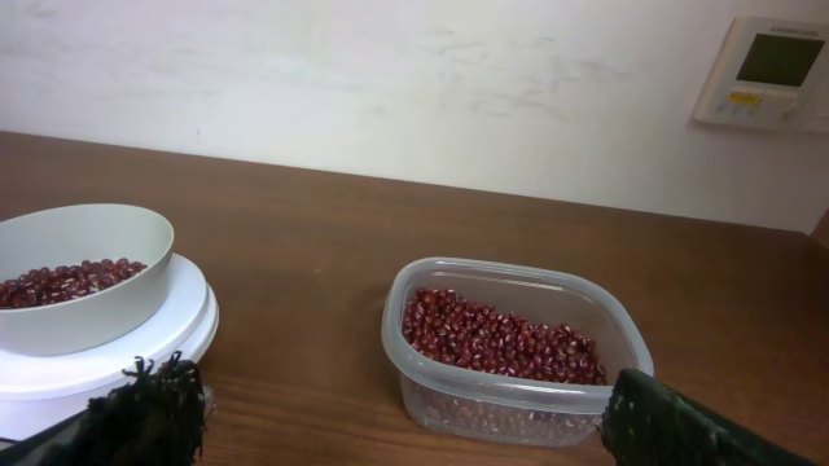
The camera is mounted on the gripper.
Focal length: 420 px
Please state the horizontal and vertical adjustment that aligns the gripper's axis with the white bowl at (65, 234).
Move 0.253 m left and 0.056 m down.
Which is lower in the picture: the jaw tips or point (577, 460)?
Point (577, 460) is lower in the picture.
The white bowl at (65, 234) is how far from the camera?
Roughly 0.304 m.
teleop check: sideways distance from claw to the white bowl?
Roughly 0.253 m left for the white bowl.
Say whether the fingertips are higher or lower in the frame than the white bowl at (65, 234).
The fingertips are lower in the frame.
